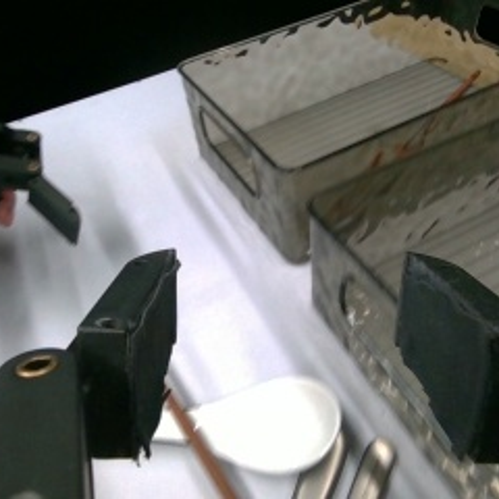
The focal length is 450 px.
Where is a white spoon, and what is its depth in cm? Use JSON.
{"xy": [269, 423], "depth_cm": 20.8}
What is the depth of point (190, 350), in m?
0.25
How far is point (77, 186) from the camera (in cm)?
37.2
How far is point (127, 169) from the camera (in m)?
0.38
